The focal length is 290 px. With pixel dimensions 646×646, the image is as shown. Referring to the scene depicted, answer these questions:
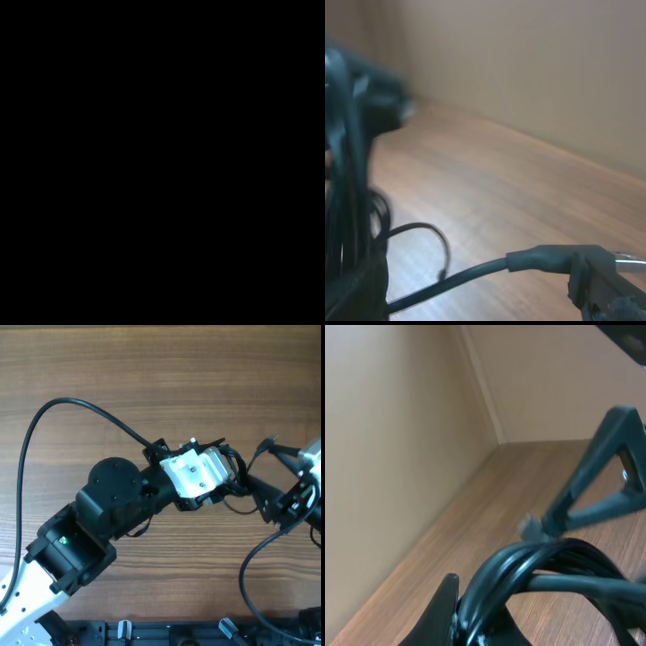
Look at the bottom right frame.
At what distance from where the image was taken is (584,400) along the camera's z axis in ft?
2.688

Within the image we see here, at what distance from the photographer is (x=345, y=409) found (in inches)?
23.12

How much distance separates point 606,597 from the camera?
0.351ft

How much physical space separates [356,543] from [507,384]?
63.0 cm

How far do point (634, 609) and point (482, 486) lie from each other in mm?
758

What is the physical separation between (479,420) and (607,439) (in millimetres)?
827

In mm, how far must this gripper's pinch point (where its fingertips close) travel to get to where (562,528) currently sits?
91

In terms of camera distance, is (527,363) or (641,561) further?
(527,363)

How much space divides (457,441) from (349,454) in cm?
34.8

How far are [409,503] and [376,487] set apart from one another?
10.7 centimetres

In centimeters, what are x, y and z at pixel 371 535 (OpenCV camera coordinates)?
(-26.3, 11.3, 64.8)

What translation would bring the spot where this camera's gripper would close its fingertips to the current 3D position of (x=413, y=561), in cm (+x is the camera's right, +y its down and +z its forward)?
(-16.7, 14.9, 58.9)

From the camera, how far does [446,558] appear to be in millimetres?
656

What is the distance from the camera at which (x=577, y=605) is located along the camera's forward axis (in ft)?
1.546

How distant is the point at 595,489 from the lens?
26.58 inches

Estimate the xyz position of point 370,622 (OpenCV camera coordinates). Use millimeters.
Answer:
(-236, 280, 575)

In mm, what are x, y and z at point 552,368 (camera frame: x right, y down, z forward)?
(184, -323, 805)

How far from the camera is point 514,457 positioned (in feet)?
3.074

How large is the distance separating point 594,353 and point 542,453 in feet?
0.997

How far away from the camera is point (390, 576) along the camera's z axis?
2.189 ft

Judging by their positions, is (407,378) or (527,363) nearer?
(407,378)

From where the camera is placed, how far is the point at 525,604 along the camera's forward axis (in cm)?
50.1

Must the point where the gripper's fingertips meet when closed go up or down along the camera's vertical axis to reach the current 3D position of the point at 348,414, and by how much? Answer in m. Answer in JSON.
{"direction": "up", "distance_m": 0.184}

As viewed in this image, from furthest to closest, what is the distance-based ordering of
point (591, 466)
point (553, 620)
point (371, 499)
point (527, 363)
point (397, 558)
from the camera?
point (527, 363) > point (397, 558) > point (371, 499) > point (553, 620) > point (591, 466)

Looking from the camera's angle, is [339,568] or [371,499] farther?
[371,499]

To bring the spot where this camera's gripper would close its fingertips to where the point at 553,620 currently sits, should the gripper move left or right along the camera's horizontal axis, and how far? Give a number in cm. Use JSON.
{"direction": "right", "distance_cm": 11.4}

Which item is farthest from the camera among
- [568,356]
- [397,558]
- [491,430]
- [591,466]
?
[491,430]
